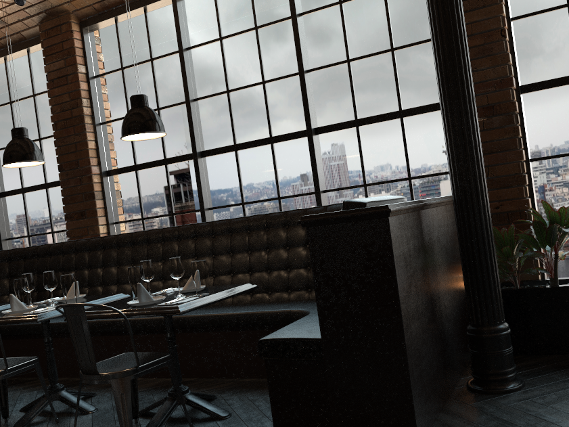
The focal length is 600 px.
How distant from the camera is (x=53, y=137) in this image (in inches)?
265

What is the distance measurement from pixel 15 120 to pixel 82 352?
470 centimetres

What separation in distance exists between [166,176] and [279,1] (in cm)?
203

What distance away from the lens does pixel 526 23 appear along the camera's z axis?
452 centimetres

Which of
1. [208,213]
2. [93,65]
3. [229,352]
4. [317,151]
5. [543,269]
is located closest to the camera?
[543,269]

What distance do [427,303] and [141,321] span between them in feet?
8.30

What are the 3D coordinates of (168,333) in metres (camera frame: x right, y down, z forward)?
(-0.73, 0.76, 3.77)

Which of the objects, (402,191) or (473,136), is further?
(402,191)

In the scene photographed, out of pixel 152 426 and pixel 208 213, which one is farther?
pixel 208 213

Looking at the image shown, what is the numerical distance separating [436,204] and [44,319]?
254cm

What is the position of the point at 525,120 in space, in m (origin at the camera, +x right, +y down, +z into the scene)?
(1.82, -0.71, 4.56)

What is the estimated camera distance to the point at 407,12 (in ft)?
16.1

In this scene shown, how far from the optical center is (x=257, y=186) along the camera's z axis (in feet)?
18.4

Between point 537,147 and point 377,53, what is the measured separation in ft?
4.90

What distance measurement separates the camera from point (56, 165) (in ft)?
22.2

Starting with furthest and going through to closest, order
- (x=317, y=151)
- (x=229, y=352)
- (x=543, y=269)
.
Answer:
(x=317, y=151)
(x=229, y=352)
(x=543, y=269)

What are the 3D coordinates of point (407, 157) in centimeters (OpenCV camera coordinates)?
(102, -46, 496)

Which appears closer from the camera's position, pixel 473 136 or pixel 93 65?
pixel 473 136

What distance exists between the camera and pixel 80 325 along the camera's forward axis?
318 cm

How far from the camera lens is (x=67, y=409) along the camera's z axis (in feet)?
14.1

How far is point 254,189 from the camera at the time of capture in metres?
5.64

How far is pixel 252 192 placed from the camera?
5645mm

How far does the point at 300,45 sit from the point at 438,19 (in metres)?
1.94
